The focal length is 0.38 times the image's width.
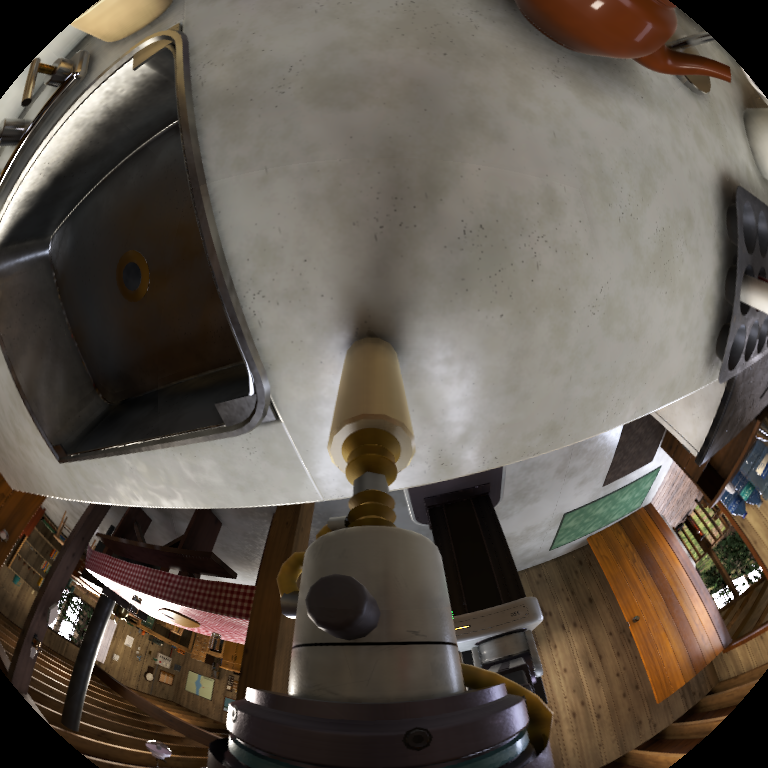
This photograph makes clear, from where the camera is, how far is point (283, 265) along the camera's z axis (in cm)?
16.8

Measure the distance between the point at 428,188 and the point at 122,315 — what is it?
46.7 centimetres

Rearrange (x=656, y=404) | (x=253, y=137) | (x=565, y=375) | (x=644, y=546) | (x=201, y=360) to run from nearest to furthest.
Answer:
1. (x=253, y=137)
2. (x=565, y=375)
3. (x=656, y=404)
4. (x=201, y=360)
5. (x=644, y=546)

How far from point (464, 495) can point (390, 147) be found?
132.8 cm

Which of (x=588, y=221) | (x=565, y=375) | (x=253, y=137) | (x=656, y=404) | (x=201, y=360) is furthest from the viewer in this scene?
(x=201, y=360)

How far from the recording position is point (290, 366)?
0.661ft

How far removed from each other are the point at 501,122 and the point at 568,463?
1.946 metres

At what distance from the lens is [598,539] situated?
2.063 m

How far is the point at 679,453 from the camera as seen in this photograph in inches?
54.22

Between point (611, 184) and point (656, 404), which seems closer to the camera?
point (611, 184)

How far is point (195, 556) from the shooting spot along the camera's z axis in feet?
3.917

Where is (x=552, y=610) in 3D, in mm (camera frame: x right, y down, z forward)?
(1609, 2163, 1809)

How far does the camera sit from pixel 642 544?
5.710 feet

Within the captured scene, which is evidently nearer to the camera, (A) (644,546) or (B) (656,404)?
(B) (656,404)

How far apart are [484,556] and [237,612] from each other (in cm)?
118.8

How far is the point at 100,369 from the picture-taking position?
0.348 m

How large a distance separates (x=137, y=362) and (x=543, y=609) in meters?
3.287

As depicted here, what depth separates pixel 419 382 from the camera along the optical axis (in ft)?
0.695

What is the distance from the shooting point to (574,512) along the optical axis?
1.855m

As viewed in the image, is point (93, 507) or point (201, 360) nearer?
point (201, 360)

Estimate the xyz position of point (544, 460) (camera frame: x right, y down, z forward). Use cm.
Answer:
(97.3, 46.4, 152.0)

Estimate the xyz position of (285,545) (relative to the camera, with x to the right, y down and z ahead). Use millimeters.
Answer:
(-448, 735, 1117)

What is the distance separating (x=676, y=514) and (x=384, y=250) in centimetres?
574.5
